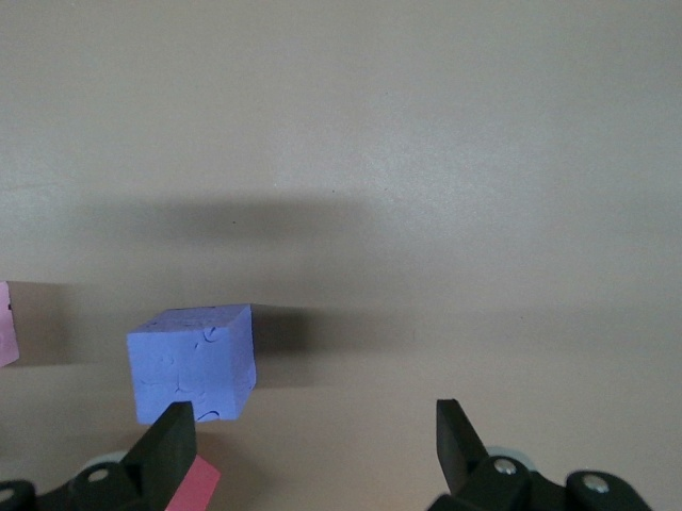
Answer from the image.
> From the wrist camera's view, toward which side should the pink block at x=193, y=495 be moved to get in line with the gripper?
Right
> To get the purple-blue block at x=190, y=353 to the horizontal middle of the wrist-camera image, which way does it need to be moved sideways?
Right
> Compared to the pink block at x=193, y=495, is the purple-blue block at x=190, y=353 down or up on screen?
Up
